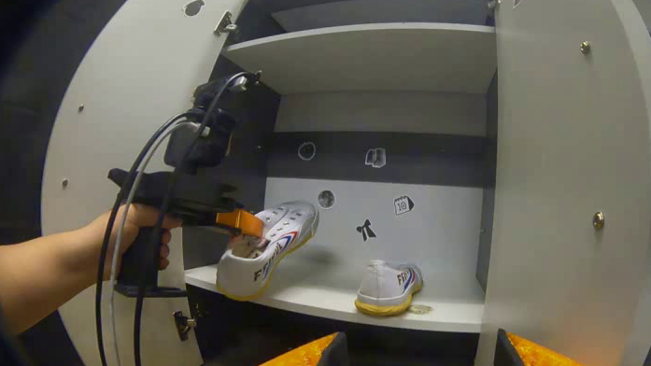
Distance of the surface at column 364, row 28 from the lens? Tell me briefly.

The surface at column 364, row 28 has a depth from the camera of 40.4 centimetres.

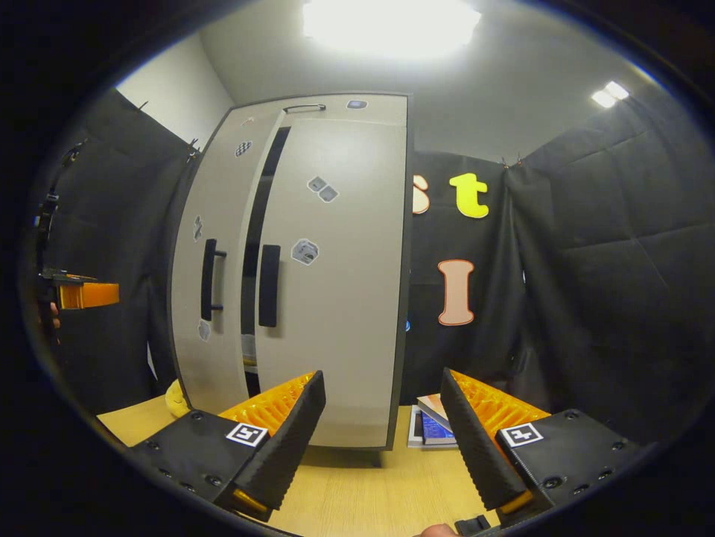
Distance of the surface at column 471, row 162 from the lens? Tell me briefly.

The surface at column 471, row 162 has a depth from the camera of 100.9 centimetres.

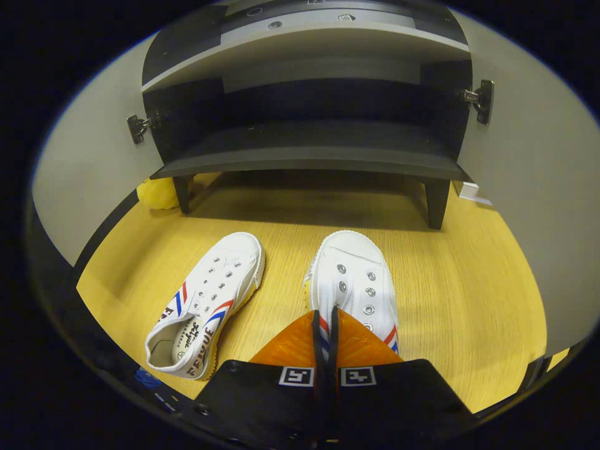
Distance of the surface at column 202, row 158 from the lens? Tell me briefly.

The surface at column 202, row 158 has a depth from the camera of 26.5 centimetres.

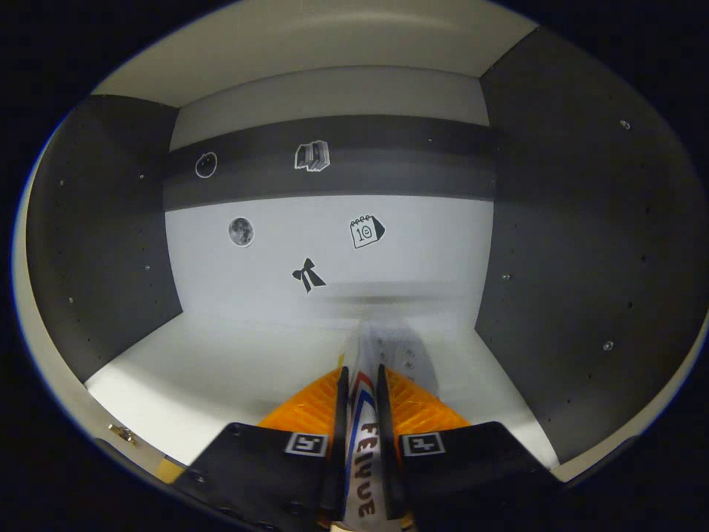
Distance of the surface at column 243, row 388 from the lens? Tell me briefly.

The surface at column 243, row 388 has a depth from the camera of 19.0 centimetres.

